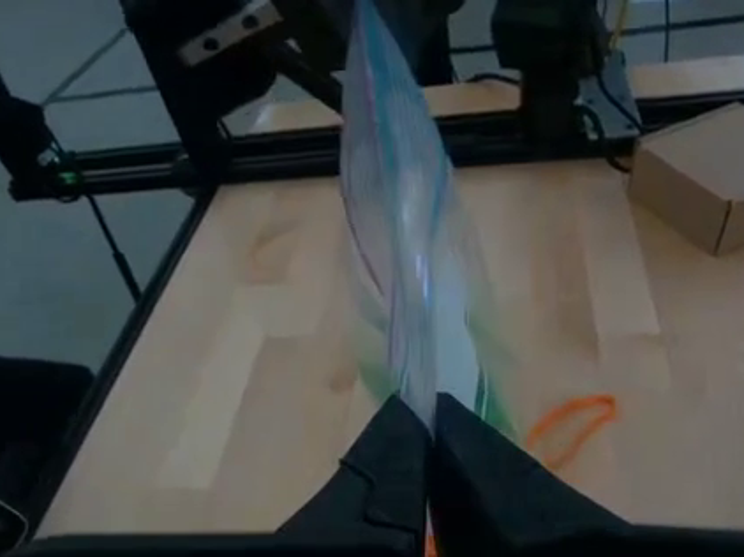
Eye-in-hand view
**how far do the fingers have to go forward to get to the small cardboard box located at (736, 177)
A. 86 mm
B. 338 mm
C. 170 mm**
B

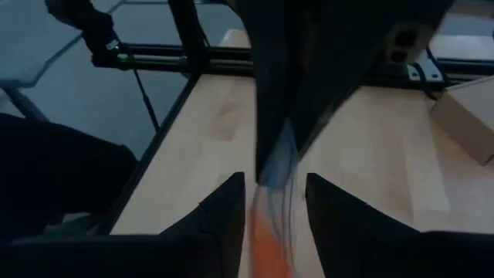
**how far do the fingers have to go forward to get to the cardboard box located at (461, 113)
A. 125 mm
B. 452 mm
C. 238 mm**
C

